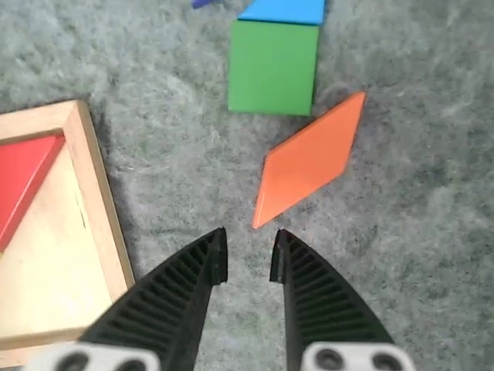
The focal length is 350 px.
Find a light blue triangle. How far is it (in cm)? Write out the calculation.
Pixel: (306, 11)
Edge pixels: (242, 12), (323, 12)
Span in the image = 323 - 242 = 81 px
True span: about 3.3 cm
Depth = focal length * true span / span in the image = 350 * 3.3 / 81 = 14.3 cm
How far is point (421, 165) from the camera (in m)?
0.159
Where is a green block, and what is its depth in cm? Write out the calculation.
Pixel: (273, 56)
Edge pixels: (230, 65), (314, 71)
Span in the image = sqrt((314 - 230)^2 + (71 - 65)^2) = 84 px
True span: about 3.5 cm
Depth = focal length * true span / span in the image = 350 * 3.5 / 84 = 14.6 cm
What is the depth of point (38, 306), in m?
0.179
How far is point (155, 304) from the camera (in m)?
0.091
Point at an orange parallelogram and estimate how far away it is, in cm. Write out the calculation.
Pixel: (311, 158)
Edge pixels: (293, 136), (325, 184)
Span in the image = sqrt((325 - 293)^2 + (184 - 136)^2) = 58 px
True span: about 2.6 cm
Depth = focal length * true span / span in the image = 350 * 2.6 / 58 = 15.7 cm
